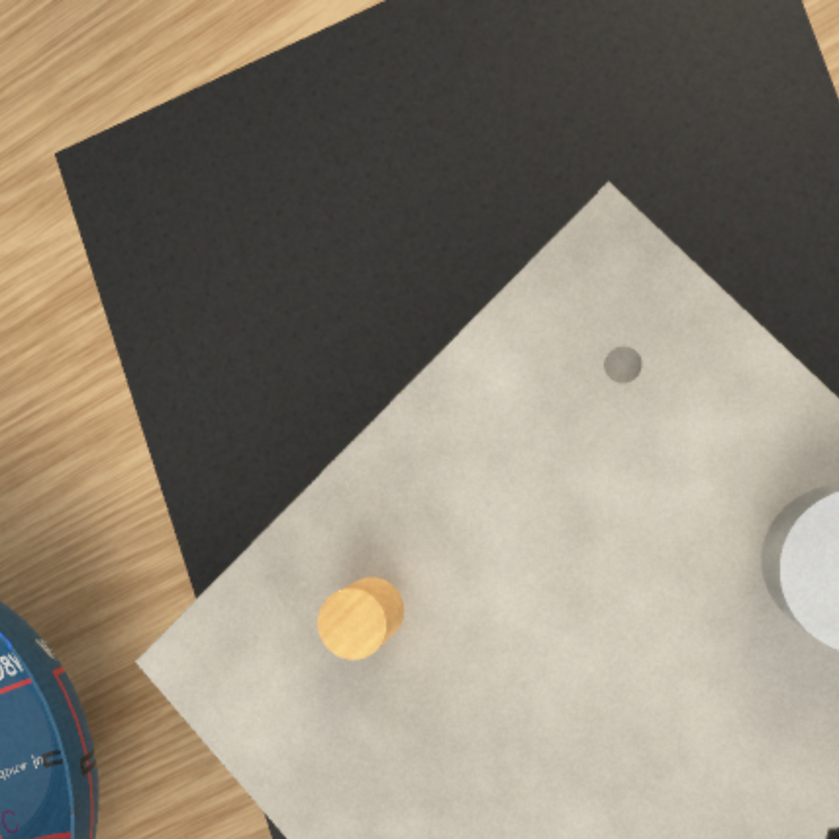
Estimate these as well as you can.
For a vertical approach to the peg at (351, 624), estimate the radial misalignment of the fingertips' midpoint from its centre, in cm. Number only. 4.1
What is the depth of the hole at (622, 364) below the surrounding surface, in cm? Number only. 0.4
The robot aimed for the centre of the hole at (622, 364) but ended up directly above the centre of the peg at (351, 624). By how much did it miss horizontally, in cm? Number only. 10.5
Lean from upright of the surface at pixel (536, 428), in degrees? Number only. 90
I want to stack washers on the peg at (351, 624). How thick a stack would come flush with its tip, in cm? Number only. 2.3
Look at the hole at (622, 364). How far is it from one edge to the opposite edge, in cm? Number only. 1.1
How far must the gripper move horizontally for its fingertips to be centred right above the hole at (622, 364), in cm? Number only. 8.5
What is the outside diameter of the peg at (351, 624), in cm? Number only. 2.0
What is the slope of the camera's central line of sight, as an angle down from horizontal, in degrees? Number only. 78
